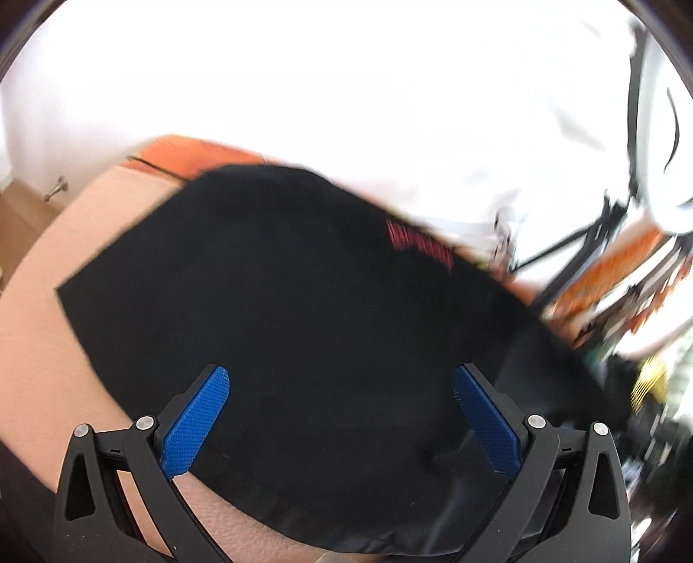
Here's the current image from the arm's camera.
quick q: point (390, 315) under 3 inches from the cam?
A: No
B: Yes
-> A
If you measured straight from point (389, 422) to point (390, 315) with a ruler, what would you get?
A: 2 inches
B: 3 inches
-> B
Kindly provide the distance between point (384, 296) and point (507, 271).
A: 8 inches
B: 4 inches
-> A
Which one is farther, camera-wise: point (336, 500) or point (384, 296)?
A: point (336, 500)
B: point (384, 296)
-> B
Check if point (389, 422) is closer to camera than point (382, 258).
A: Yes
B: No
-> A
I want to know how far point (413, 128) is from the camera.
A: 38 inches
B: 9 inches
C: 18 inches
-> B
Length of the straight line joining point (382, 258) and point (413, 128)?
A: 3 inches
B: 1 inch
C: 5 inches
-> C
